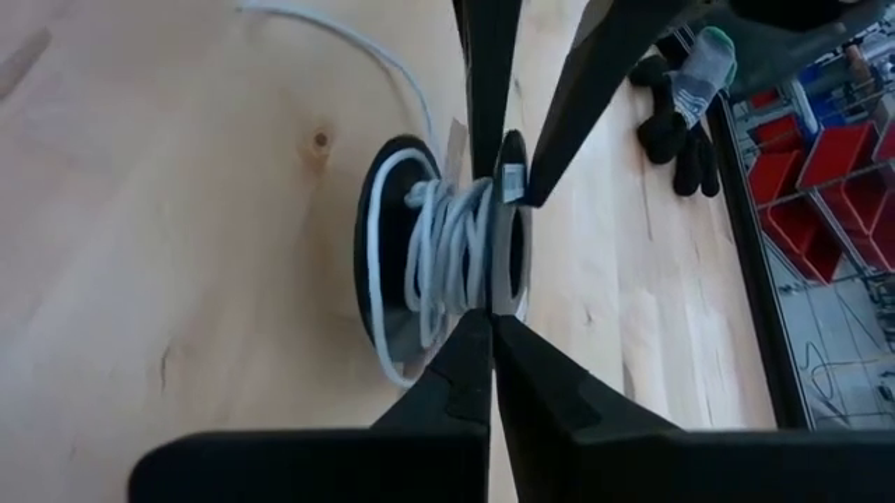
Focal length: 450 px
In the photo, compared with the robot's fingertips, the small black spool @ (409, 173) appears higher.
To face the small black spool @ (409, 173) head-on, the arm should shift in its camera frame up.
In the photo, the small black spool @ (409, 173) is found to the left of the gripper.
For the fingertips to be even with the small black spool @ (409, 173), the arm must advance 1 inch.
